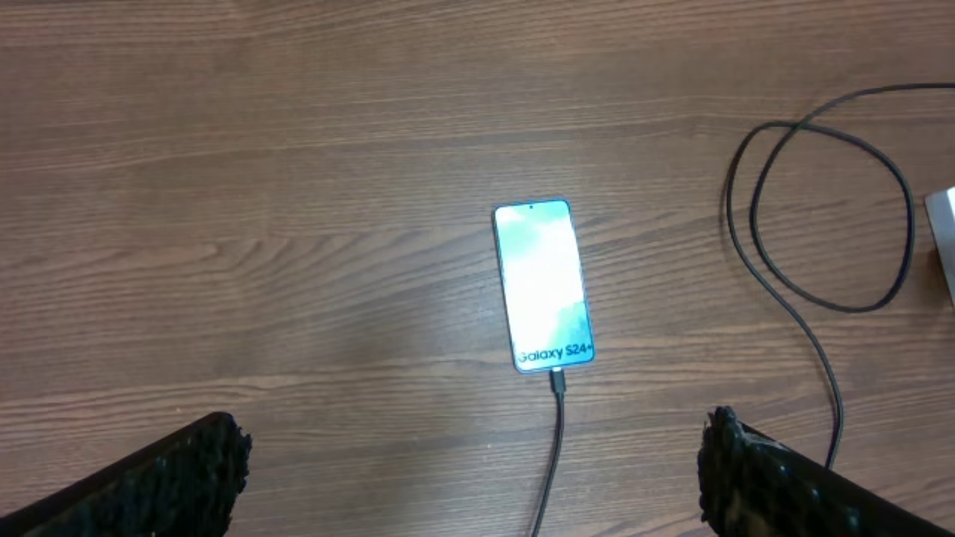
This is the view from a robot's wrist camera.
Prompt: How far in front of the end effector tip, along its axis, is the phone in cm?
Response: The phone: 33.9 cm.

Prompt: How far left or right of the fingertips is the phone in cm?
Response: Just about 5.9 cm to the right.

